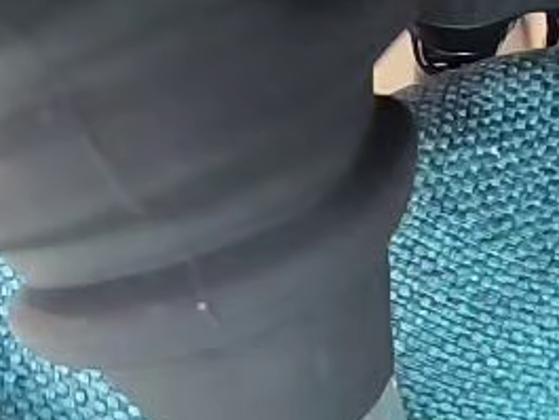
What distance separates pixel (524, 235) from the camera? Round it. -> The distance between the lens and pixel (524, 235) is 8 centimeters.
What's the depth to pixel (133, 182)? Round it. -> The depth of pixel (133, 182) is 9 centimeters.
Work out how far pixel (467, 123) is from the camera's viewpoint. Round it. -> The camera is separated from pixel (467, 123) by 9 centimeters.
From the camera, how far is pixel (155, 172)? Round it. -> Relative to the camera, pixel (155, 172) sits at a depth of 9 centimeters.
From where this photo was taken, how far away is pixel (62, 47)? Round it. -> The range from the camera to pixel (62, 47) is 7 centimeters.
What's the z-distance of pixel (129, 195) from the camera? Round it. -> The camera's distance to pixel (129, 195) comes out to 8 centimeters.
